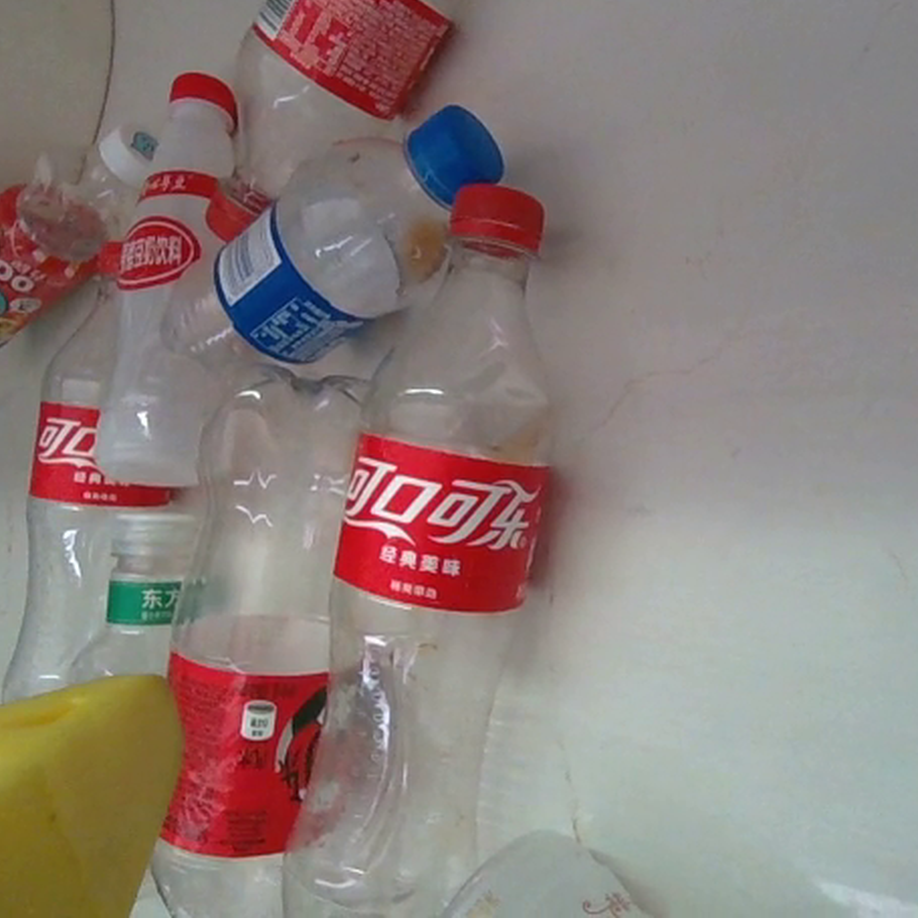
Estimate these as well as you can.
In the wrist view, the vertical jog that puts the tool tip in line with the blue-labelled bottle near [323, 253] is 0.5 cm up.
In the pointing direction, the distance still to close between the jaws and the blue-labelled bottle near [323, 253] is 20.4 cm.
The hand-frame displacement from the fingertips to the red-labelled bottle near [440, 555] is 3.5 cm to the left, 6.1 cm down and 11.9 cm forward.
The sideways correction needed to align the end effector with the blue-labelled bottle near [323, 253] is 8.3 cm to the left.
